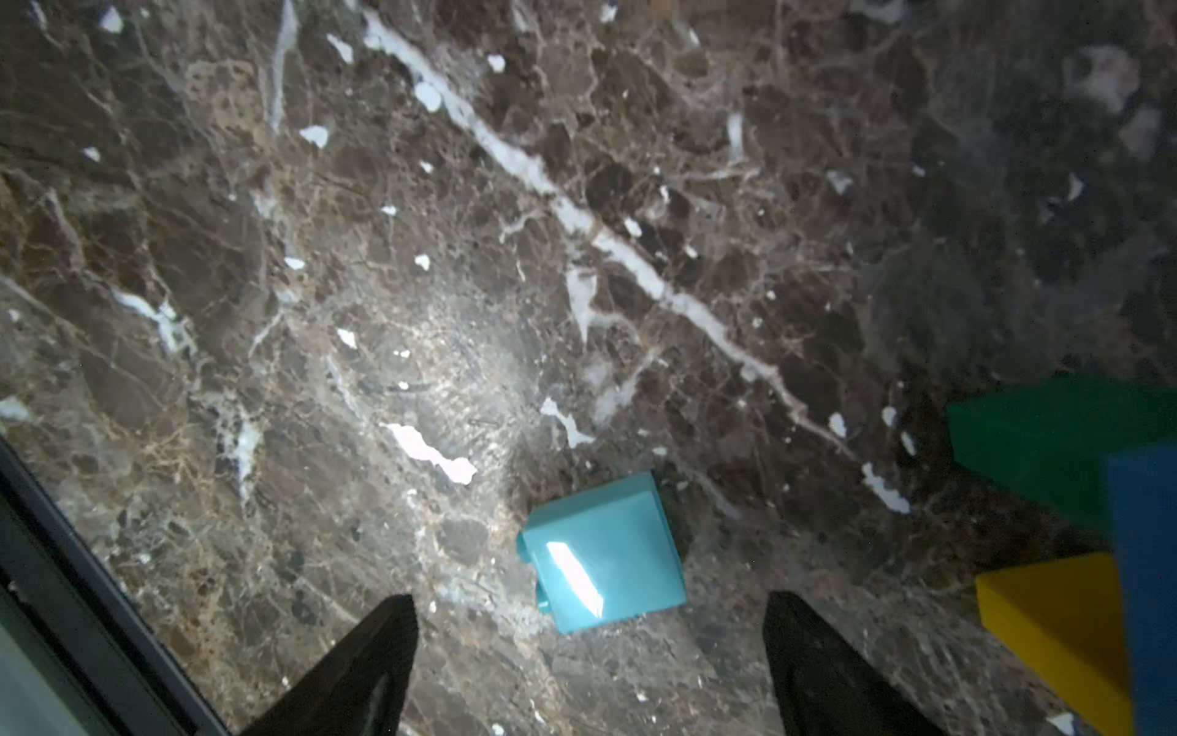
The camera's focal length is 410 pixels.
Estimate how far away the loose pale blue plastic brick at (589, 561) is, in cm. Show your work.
Actual size ≈ 3.9 cm
Edge pixels: (537, 578), (672, 535)
Apparent size = √((672 - 537)² + (578 - 535)²) = 142 px
Depth = focal length × actual size / apparent size = 410 × 3.9 / 142 = 11.3 cm
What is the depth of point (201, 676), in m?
0.160
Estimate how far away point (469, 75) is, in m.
0.113
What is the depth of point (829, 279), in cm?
11.0
